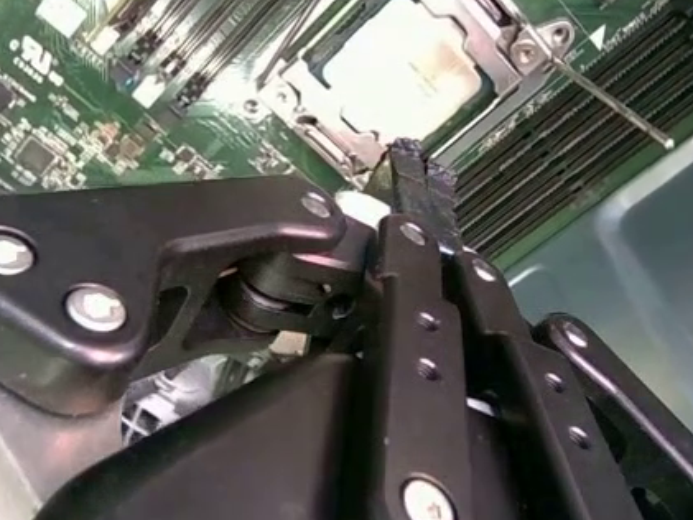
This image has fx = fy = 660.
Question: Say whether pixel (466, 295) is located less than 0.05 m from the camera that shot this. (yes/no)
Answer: No

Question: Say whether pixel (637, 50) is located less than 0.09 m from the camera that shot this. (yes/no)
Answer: No

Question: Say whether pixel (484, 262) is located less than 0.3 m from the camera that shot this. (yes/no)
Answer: Yes

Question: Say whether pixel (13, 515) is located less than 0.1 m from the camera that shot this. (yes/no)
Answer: Yes

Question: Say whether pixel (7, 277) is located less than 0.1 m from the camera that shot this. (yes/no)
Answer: Yes

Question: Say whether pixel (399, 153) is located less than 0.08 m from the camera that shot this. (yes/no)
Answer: No

